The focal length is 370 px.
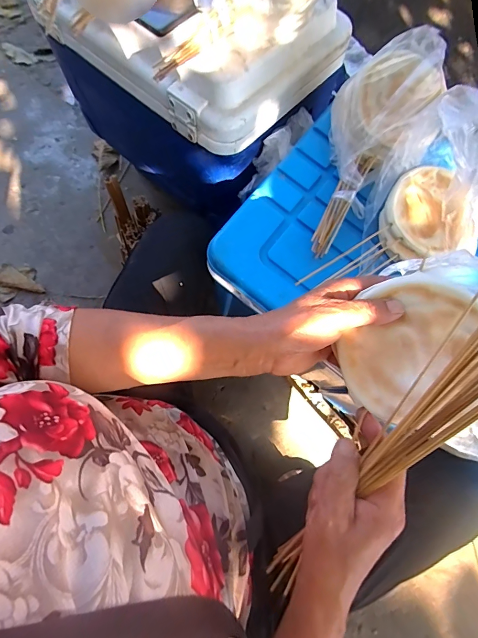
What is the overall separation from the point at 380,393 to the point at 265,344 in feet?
0.32

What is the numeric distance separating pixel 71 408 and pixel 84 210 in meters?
0.96

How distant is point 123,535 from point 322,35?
682 millimetres

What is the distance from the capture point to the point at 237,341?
0.29m

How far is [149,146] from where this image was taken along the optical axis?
2.331 feet

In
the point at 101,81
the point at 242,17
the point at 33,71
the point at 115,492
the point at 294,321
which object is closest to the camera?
the point at 115,492

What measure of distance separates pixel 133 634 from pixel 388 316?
0.841ft

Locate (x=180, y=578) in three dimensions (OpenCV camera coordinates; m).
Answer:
(-0.036, 0.161, 0.227)

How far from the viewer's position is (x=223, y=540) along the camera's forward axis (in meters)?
0.30

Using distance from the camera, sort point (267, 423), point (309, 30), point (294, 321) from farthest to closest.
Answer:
1. point (267, 423)
2. point (309, 30)
3. point (294, 321)

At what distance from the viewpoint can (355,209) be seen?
50.7 centimetres

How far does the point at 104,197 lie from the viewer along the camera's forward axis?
42.24 inches

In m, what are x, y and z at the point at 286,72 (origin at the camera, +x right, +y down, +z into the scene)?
(0.071, -0.365, 0.541)

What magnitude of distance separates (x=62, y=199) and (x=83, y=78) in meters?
0.46

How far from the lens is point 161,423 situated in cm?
35.6

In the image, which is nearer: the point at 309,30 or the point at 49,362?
the point at 49,362

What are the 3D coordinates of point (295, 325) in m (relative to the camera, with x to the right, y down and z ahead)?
(0.043, 0.005, 0.280)

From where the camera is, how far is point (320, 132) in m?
0.55

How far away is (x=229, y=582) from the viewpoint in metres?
0.29

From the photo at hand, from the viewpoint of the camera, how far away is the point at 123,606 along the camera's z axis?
0.19 meters

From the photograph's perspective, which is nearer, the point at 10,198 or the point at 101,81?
the point at 101,81

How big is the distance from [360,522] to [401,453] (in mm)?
58

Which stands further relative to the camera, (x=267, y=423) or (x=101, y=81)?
(x=267, y=423)
